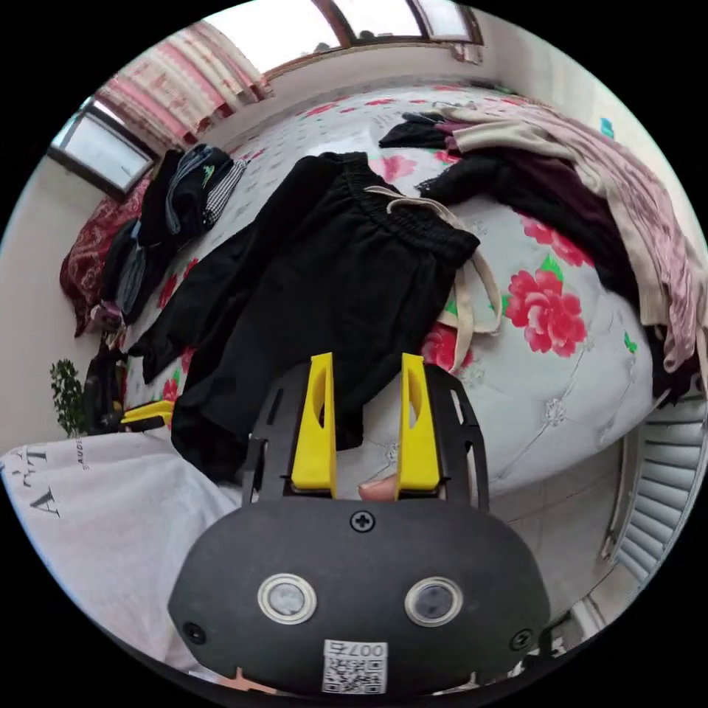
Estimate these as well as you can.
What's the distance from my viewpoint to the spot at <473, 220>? ~289 mm
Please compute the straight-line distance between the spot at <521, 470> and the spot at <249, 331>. ~467 mm
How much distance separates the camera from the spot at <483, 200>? ~289 mm
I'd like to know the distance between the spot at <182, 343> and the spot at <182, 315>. ~74 mm
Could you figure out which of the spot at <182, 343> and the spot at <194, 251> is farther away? the spot at <194, 251>
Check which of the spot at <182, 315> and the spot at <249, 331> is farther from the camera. the spot at <182, 315>
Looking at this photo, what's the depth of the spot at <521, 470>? ~198 mm
